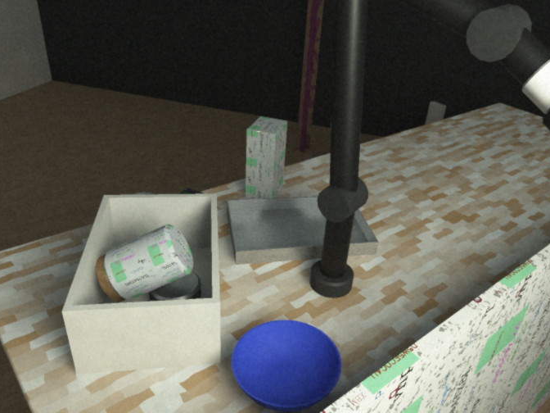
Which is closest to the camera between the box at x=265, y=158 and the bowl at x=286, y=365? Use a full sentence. Between the box at x=265, y=158 and the bowl at x=286, y=365, the one more in the foreground is the bowl.
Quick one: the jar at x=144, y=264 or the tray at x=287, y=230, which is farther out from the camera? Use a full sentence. Given the tray at x=287, y=230 and the jar at x=144, y=264, the farther one from the lens is the tray.
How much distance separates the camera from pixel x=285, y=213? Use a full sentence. Pixel x=285, y=213 has a depth from the camera of 109.1 cm.
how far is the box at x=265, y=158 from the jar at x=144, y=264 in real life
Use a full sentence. The real-world distance between the jar at x=144, y=264 and the box at x=265, y=158 is approximately 42.3 cm.
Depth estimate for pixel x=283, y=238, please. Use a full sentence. The range from the camera to pixel x=283, y=238 is 100.8 cm.
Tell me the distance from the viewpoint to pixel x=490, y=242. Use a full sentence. Pixel x=490, y=242 is at a depth of 103.5 cm.
